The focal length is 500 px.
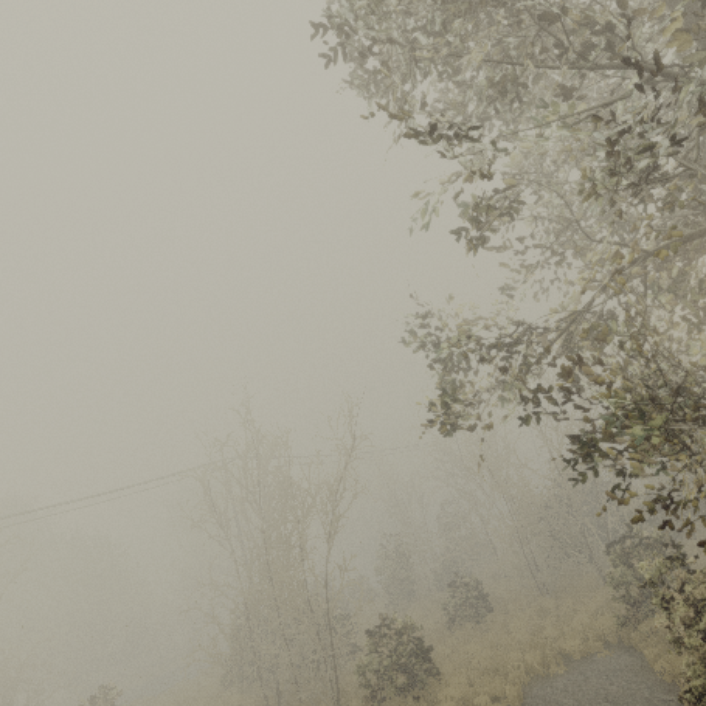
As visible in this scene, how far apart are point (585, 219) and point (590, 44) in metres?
5.44

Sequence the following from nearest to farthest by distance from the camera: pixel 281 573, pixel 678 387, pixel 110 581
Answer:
pixel 678 387 → pixel 281 573 → pixel 110 581

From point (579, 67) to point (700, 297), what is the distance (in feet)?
15.7

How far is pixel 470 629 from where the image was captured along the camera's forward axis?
64.7 feet

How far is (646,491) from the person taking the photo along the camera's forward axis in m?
23.2

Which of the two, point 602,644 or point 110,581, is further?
point 110,581

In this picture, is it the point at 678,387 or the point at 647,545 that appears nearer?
the point at 678,387

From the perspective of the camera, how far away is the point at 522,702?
42.0 ft

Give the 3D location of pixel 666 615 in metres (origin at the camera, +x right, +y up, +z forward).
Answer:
(5.43, -4.54, 8.37)

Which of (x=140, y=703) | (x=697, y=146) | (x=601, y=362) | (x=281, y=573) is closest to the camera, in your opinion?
(x=697, y=146)

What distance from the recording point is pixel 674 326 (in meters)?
9.33

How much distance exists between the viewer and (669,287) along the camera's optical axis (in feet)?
27.2

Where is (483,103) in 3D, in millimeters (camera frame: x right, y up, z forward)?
(1915, 3633, 7260)

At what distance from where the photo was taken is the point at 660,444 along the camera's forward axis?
222 inches

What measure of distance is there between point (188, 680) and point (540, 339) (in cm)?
3302

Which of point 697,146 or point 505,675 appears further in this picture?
point 505,675

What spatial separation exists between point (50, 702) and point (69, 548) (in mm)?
12570

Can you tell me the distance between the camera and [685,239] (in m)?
7.34
